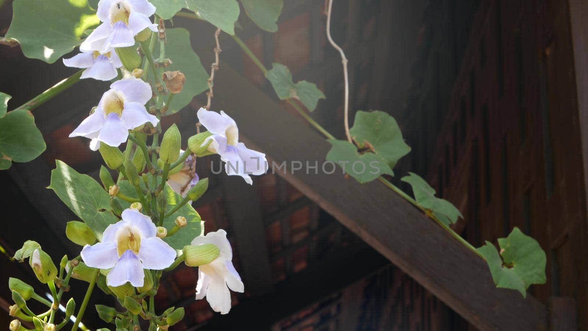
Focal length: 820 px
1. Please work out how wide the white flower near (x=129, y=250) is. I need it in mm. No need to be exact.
60 millimetres wide.
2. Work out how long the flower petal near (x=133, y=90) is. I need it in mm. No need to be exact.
Maybe 33 millimetres.
